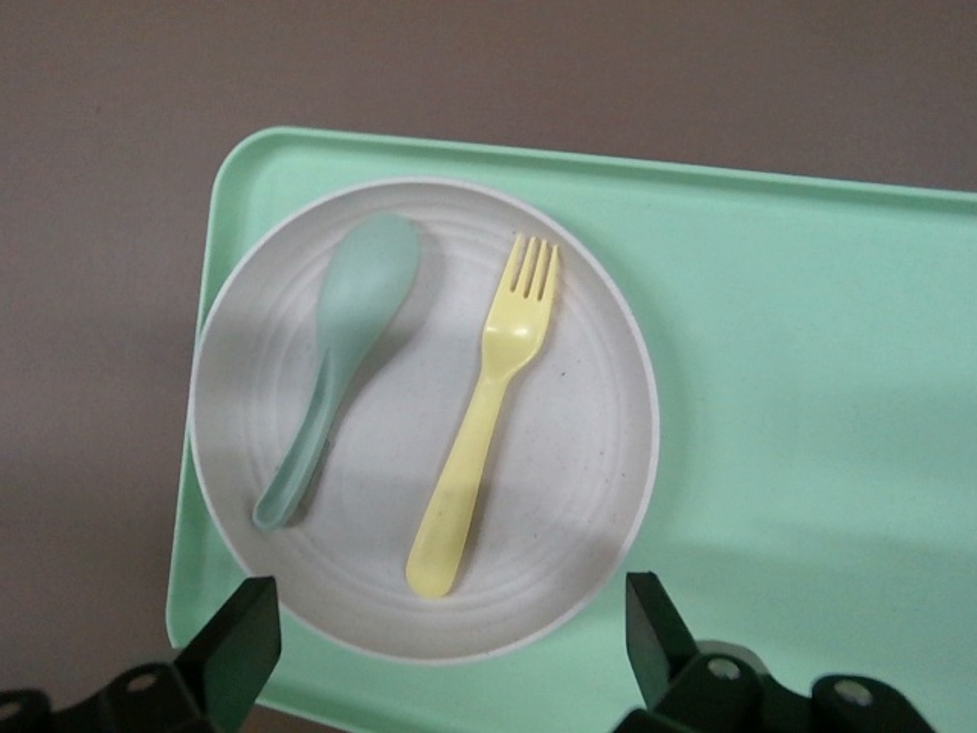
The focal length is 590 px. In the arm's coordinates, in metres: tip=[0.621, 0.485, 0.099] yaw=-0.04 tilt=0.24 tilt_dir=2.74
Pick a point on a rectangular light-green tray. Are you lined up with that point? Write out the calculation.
Rectangular light-green tray: pixel (805, 306)
Going straight down, the gripper lands at: (512, 502)
Gap right in the image ≈ 0.117 m
Gap up in the image ≈ 0.081 m
Image right, in the arm's axes = (cos(yaw), sin(yaw)) = (cos(-0.04), sin(-0.04)) = (0.999, -0.040)
Image up, in the arm's axes = (-sin(yaw), cos(yaw)) = (0.040, 0.999)
Move = gap right * image right + gap up * image up = 0.117 * (0.999, -0.040) + 0.081 * (0.040, 0.999) = (0.120, 0.076) m
New position = tip + move = (0.621, 0.485) + (0.120, 0.076) = (0.741, 0.561) m
Distance to move = sqrt(0.120^2 + 0.076^2) = 0.142 m
Lined up (within 0.02 m)? 0.142 >= 0.02, so no
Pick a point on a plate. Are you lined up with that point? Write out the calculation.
Plate: pixel (568, 480)
Going straight down, the gripper lands at: (512, 502)
Gap right in the image ≈ 0.025 m
Gap up in the image ≈ 0.010 m
Image right, in the arm's axes = (cos(yaw), sin(yaw)) = (cos(-0.04), sin(-0.04)) = (0.999, -0.040)
Image up, in the arm's axes = (-sin(yaw), cos(yaw)) = (0.040, 0.999)
Move = gap right * image right + gap up * image up = 0.025 * (0.999, -0.040) + 0.010 * (0.040, 0.999) = (0.025, 0.009) m
New position = tip + move = (0.621, 0.485) + (0.025, 0.009) = (0.646, 0.494) m
Distance to move = sqrt(0.025^2 + 0.009^2) = 0.027 m
Lined up (within 0.02 m)? 0.027 >= 0.02, so no
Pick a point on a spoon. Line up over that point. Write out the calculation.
Spoon: pixel (371, 271)
Going straight down, the gripper lands at: (512, 502)
Gap right in the image ≈ -0.050 m
Gap up in the image ≈ 0.096 m
Image right, in the arm's axes = (cos(yaw), sin(yaw)) = (cos(-0.04), sin(-0.04)) = (0.999, -0.040)
Image up, in the arm's axes = (-sin(yaw), cos(yaw)) = (0.040, 0.999)
Move = gap right * image right + gap up * image up = -0.050 * (0.999, -0.040) + 0.096 * (0.040, 0.999) = (-0.046, 0.098) m
New position = tip + move = (0.621, 0.485) + (-0.046, 0.098) = (0.575, 0.583) m
Distance to move = sqrt((-0.046)^2 + 0.098^2) = 0.108 m
Lined up before moving (within 0.02 m)? 0.108 >= 0.02, so no
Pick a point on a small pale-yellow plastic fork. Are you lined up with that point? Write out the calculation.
Small pale-yellow plastic fork: pixel (516, 321)
Going straight down, the gripper lands at: (512, 502)
Gap right in the image ≈ 0.005 m
Gap up in the image ≈ 0.076 m
Image right, in the arm's axes = (cos(yaw), sin(yaw)) = (cos(-0.04), sin(-0.04)) = (0.999, -0.040)
Image up, in the arm's axes = (-sin(yaw), cos(yaw)) = (0.040, 0.999)
Move = gap right * image right + gap up * image up = 0.005 * (0.999, -0.040) + 0.076 * (0.040, 0.999) = (0.008, 0.076) m
New position = tip + move = (0.621, 0.485) + (0.008, 0.076) = (0.629, 0.561) m
Distance to move = sqrt(0.008^2 + 0.076^2) = 0.076 m
Lined up (within 0.02 m)? 0.076 >= 0.02, so no
